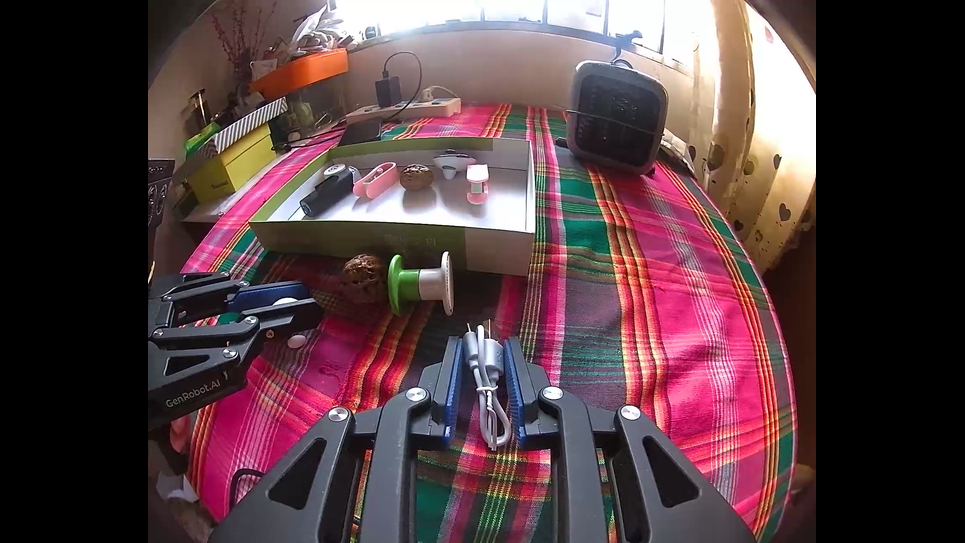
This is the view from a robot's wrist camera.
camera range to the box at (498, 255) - 15 cm
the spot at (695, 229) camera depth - 20 cm
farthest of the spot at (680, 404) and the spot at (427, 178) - The spot at (427, 178)
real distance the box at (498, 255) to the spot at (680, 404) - 14 cm
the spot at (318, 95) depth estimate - 42 cm
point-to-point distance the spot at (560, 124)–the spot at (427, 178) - 33 cm
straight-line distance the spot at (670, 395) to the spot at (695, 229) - 20 cm
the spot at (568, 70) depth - 40 cm
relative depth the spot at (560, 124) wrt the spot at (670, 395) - 29 cm
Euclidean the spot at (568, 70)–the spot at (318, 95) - 60 cm
